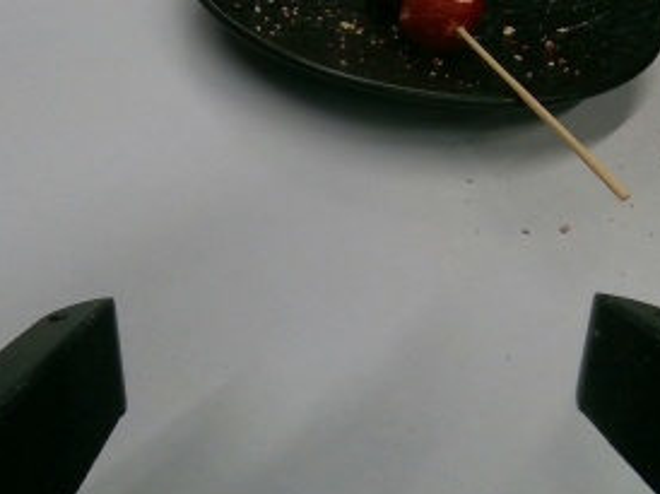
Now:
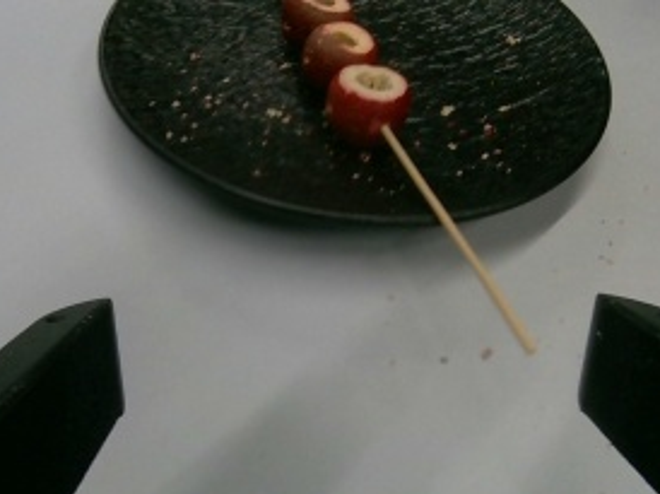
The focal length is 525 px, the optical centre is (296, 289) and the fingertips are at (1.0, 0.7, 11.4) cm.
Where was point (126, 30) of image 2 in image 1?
out of view
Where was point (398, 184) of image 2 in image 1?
[474, 80]
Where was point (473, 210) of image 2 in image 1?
[549, 97]
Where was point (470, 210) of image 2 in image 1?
[547, 97]
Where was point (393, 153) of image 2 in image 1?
[472, 50]
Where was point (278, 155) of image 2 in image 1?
[357, 55]
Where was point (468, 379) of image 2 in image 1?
[548, 250]
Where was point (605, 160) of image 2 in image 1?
[658, 82]
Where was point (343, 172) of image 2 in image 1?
[419, 70]
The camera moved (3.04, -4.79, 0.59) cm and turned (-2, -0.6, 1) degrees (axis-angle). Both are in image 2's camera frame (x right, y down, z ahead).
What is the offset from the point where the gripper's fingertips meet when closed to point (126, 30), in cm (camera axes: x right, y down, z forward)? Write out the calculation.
In image 1: out of view, so can't triangulate
Depth ≈ 21.1 cm
Right of the camera = (x - centre x) · depth / focal length = (126 - 296) · 21.1 / 525 = -6.8 cm
Down from the camera = (y - centre y) · depth / focal length = (30 - 289) · 21.1 / 525 = -10.4 cm
From the fingertips = (right, down, depth) - fingertips = (-6.8, -10.4, 21.1) - (1.0, 0.7, 11.4) = (-7.8, -11.1, 9.7) cm
Between the fingers? no
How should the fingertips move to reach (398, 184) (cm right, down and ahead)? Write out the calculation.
In image 1: (474, 80)
Lens distortion: small
With the camera's turn undone = (474, 80) rotated by (2, 0.6, -1) degrees = (479, 54)
Shift in y = 54 - 184 = -130 px
Pixels from centre = 54 - 289 = -235 px
Depth = (focal length · move down - pixels from centre · move ahead) / shift = (525 · (-4.79) - (-235) · 0.59) / (-130) = (-2514.75 - (-138.65)) / (-130) = -2376.1 / (-130) = 18.3 cm
Right of the camera = (x - centre x) · depth / focal length = (398 - 296) · 18.3 / 525 = 3.6 cm
Down from the camera = (y - centre y) · depth / focal length = (184 - 289) · 18.3 / 525 = -3.7 cm
From the fingertips = (right, down, depth) - fingertips = (3.6, -3.7, 18.3) - (1.0, 0.7, 11.4) = (2.6, -4.4, 6.9) cm
Between the fingers? no
